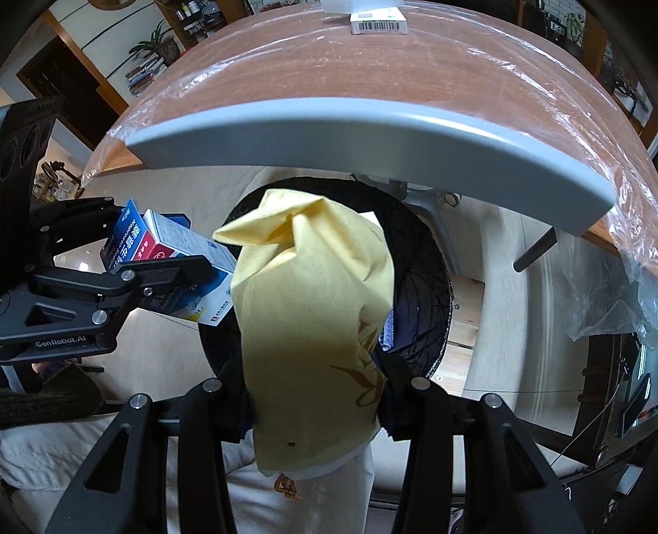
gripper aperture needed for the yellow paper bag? 48 mm
